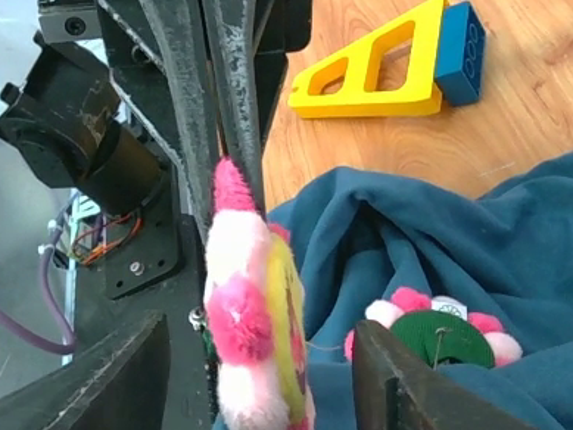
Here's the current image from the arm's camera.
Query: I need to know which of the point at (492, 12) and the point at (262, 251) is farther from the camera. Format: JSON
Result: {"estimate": "point at (492, 12)"}
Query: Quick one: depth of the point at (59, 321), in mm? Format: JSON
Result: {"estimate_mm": 494}
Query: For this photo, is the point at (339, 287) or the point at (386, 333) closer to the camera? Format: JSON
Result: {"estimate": "point at (386, 333)"}
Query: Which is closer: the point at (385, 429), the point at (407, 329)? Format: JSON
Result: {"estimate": "point at (385, 429)"}
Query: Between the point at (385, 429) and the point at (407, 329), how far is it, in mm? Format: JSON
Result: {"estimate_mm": 155}
